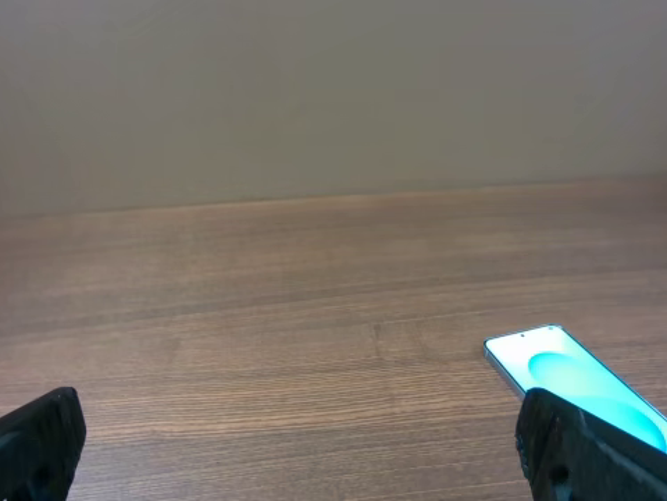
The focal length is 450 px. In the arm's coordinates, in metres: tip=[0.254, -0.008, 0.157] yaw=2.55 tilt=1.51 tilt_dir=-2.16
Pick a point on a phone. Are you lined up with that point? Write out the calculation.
Phone: at (538, 356)
Where the gripper would land if lowered vertically: below the image
Offset right in the image: about 0.166 m
Offset up in the image: about 0.184 m
Image right, in the arm's axes = (cos(yaw), sin(yaw)) = (cos(2.55), sin(2.55)) = (-0.830, 0.558)
Image up, in the arm's axes = (-sin(yaw), cos(yaw)) = (-0.558, -0.830)
Move = offset right * image right + offset up * image up = 0.166 * (-0.830, 0.558) + 0.184 * (-0.558, -0.830) = (-0.240, -0.060) m
Goal = tip + move = (0.254, -0.008) + (-0.240, -0.060) = (0.014, -0.068) m
Distance to move = sqrt((-0.240)^2 + (-0.060)^2) = 0.247 m
Lined up (within 0.02 m)? 0.247 >= 0.02, so no
